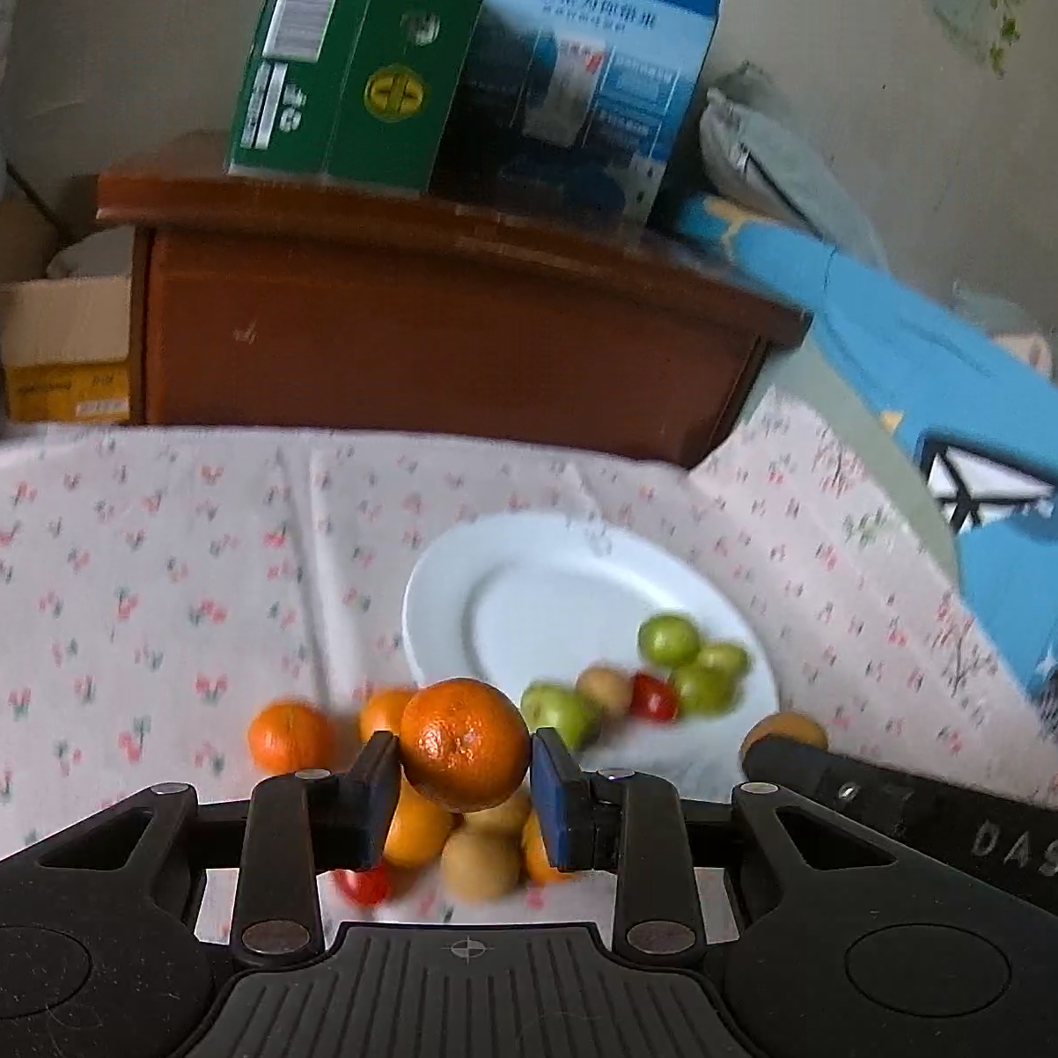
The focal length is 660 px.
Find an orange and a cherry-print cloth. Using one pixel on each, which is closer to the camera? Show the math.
Orange: pixel (461, 735), depth: about 14.2 cm
Cherry-print cloth: pixel (70, 624), depth: about 25.9 cm
Compare the depths: 14.2 < 25.9
Answer: orange
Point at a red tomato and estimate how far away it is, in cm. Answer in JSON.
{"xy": [369, 886], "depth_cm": 20.5}
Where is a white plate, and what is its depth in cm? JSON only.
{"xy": [515, 600], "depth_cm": 34.3}
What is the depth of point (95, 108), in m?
0.493
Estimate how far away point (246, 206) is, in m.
0.291
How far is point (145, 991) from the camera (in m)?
0.049
